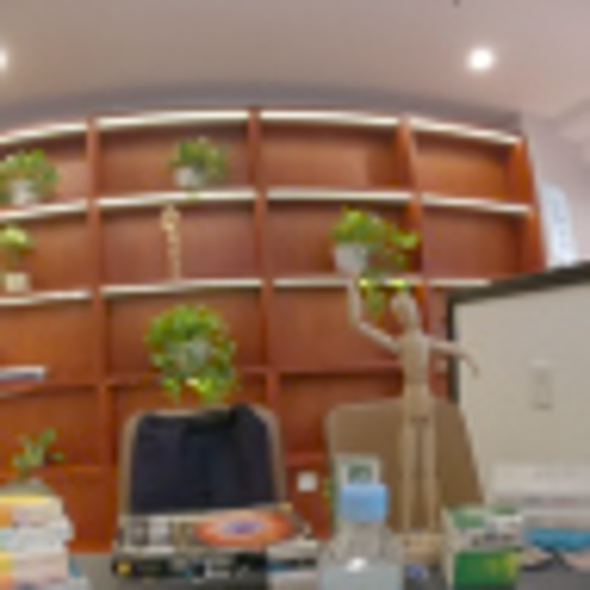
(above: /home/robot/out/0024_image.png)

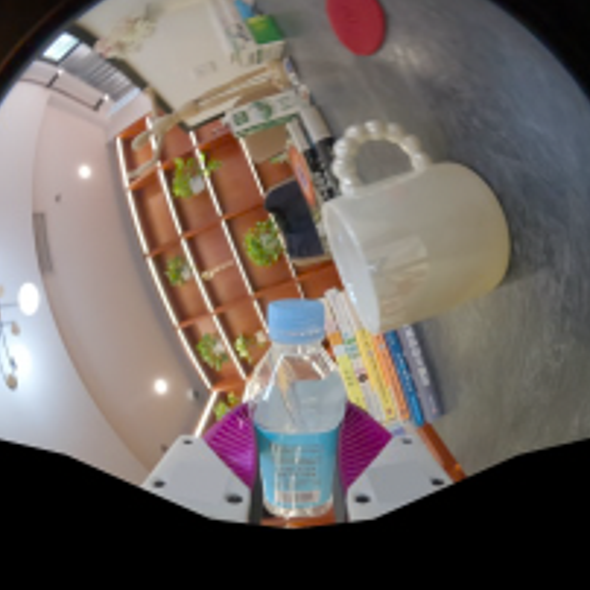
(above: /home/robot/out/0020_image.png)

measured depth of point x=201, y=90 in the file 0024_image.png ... 8.7ft.
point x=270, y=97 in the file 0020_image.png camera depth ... 1.1ft.
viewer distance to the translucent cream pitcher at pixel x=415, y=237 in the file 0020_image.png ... 0.3ft.
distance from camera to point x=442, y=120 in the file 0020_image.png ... 0.3ft.
